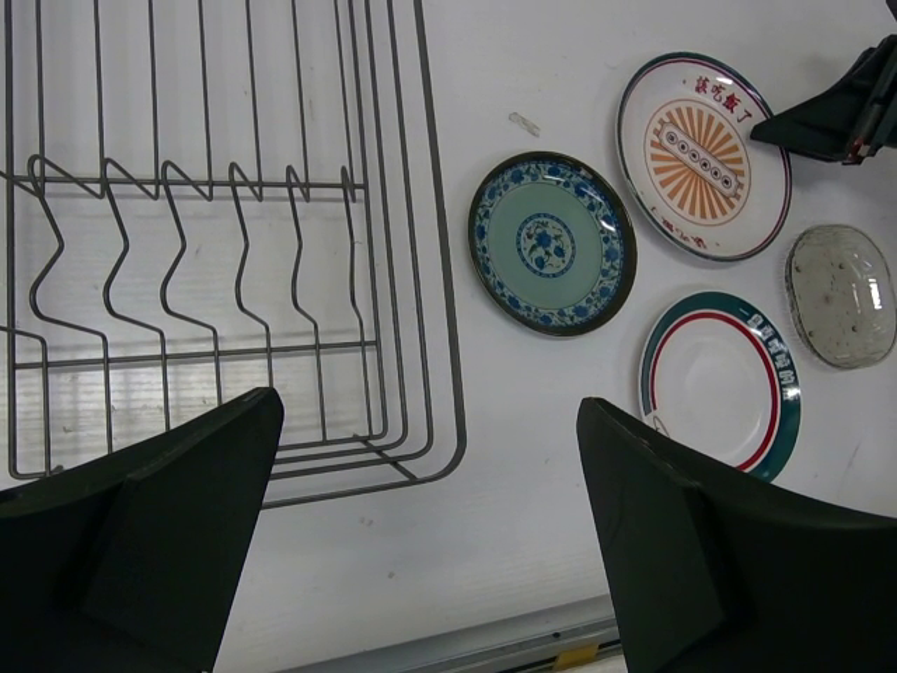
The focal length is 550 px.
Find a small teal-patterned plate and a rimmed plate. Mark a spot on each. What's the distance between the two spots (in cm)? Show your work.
Small teal-patterned plate: pixel (552, 239), depth ≈ 44.9 cm
Rimmed plate: pixel (711, 188), depth ≈ 51.4 cm
Offset in the image plane ≈ 17.3 cm
Depth offset = 51.4 − 44.9 = 6.5 cm
Distance = √(offset in the image plane² + depth offset²) = √(17.3² + 6.5²) = 18.5 cm
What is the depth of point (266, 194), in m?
0.380
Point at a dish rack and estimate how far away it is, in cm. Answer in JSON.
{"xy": [222, 196], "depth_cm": 36.9}
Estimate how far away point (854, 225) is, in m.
0.582
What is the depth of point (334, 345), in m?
0.380
